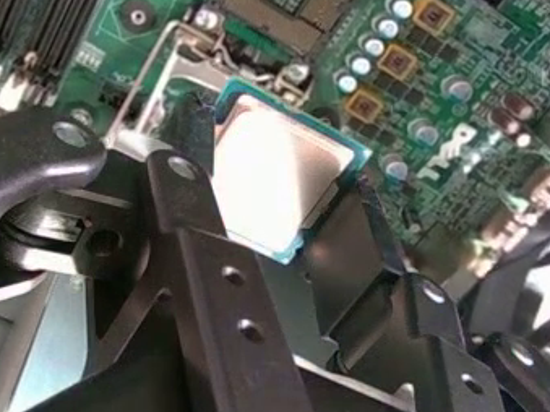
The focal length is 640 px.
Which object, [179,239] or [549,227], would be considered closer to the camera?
[179,239]

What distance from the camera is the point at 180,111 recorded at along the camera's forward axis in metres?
0.140

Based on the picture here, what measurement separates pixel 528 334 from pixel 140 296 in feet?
0.470

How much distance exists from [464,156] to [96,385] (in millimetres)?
203

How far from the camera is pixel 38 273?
102 mm

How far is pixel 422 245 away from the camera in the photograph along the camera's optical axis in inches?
10.39

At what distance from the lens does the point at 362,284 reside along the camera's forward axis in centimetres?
13.1

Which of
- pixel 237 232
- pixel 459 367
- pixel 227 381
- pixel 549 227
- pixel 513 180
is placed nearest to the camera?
pixel 227 381

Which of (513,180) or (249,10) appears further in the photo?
(513,180)

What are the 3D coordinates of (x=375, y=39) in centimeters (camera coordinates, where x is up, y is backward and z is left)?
(5.5, -21.5, -3.3)

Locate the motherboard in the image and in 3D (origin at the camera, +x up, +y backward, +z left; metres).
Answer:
(469, 7), at (0.066, -0.218, -0.064)

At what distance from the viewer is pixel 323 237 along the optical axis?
15.4cm

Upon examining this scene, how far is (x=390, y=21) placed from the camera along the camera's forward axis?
21.2 cm

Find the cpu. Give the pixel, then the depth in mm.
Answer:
(278,174), 150 mm

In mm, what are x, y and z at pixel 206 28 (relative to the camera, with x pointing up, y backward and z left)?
(59, -214, 23)

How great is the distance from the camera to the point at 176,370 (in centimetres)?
7.6

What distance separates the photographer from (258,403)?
0.070 metres

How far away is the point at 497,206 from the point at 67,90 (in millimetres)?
169

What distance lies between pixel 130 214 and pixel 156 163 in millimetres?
11
